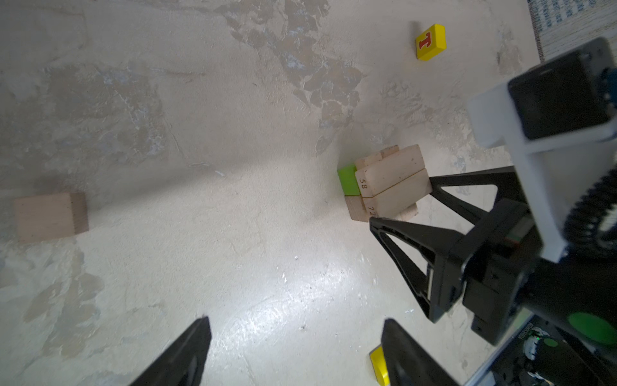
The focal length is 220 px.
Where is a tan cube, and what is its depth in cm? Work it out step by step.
Position in the image: (50, 217)
Edges: (48, 194), (54, 239)
Apparent span = √((54 - 48)² + (239 - 194)²) = 45 px
Real span ≈ 2.9 cm
Distance = focal length × real span / apparent span = 220 × 2.9 / 45 = 14.2 cm
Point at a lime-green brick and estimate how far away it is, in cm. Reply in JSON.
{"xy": [347, 180], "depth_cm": 24.2}
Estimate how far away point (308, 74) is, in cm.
24.6
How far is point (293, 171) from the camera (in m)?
0.234
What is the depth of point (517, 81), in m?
0.100
